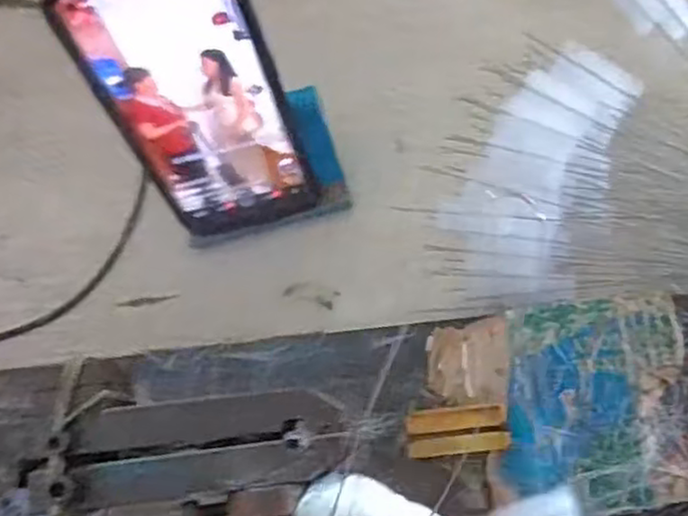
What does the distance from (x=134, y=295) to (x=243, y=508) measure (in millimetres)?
221

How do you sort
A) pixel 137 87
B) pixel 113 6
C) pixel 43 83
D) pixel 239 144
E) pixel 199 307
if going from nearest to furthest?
1. pixel 113 6
2. pixel 137 87
3. pixel 239 144
4. pixel 199 307
5. pixel 43 83

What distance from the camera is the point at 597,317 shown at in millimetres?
362

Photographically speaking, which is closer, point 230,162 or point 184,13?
point 184,13

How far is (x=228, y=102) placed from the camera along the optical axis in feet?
1.22

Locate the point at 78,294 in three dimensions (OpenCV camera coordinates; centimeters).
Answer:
(-15.6, 2.4, 46.3)

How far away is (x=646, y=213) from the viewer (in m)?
0.40

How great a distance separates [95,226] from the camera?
1.541 ft

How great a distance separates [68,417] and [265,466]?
0.238 feet

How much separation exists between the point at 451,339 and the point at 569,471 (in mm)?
90

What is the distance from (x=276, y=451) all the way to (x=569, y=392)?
6.50 inches

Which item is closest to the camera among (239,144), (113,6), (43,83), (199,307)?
(113,6)

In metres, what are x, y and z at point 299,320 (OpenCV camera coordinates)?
(-0.024, 0.038, 0.436)

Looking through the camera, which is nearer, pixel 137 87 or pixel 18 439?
pixel 18 439

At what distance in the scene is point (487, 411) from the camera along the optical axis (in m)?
0.35

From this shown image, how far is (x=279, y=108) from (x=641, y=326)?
0.22m

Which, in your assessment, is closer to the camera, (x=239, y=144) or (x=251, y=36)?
(x=251, y=36)

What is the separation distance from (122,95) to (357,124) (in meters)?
0.15

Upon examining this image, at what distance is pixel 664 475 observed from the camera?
33.5 centimetres

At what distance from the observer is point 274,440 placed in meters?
0.27

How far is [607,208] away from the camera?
40.3cm

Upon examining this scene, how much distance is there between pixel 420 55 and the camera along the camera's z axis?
481mm

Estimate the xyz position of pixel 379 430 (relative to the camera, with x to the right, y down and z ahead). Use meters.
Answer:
(0.019, 0.088, 0.366)
